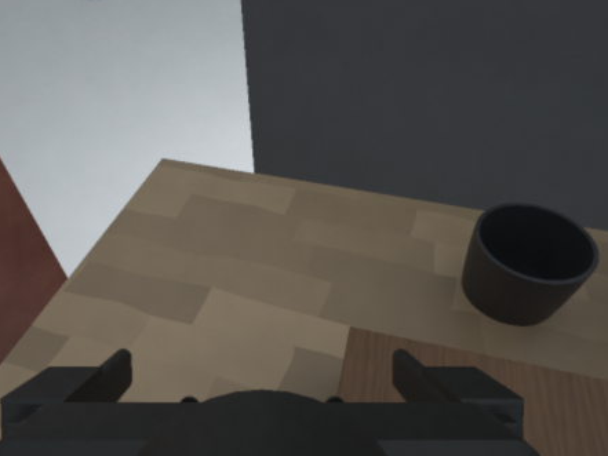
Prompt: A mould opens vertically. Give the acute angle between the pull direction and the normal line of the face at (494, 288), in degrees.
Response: 85

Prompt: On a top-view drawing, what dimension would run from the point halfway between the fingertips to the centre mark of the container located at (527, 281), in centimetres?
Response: 18

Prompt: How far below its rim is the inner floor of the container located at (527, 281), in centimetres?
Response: 4

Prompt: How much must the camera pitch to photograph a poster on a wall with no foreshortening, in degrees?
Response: 44

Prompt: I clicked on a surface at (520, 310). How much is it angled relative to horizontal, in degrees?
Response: 84

